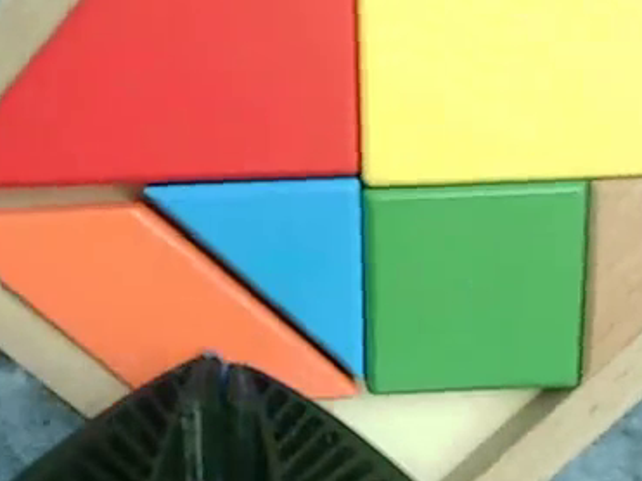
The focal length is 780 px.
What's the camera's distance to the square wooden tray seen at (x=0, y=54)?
116 millimeters

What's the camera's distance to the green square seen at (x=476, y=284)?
127 millimeters

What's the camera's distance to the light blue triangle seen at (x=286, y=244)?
124 millimeters

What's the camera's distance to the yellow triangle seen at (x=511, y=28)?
118 millimeters

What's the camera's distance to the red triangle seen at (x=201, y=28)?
116 millimeters

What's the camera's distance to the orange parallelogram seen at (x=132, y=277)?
126 millimeters

